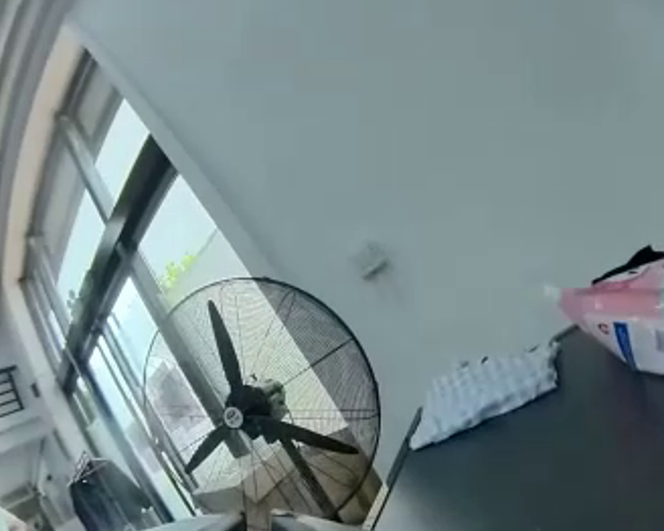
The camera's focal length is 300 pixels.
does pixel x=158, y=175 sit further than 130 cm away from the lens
Yep
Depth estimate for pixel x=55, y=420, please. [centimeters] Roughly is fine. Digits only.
240
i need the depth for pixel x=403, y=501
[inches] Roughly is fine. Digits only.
12
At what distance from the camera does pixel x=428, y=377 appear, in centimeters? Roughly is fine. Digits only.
90
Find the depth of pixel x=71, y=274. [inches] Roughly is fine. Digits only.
100
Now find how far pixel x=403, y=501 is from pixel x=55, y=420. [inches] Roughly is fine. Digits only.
168
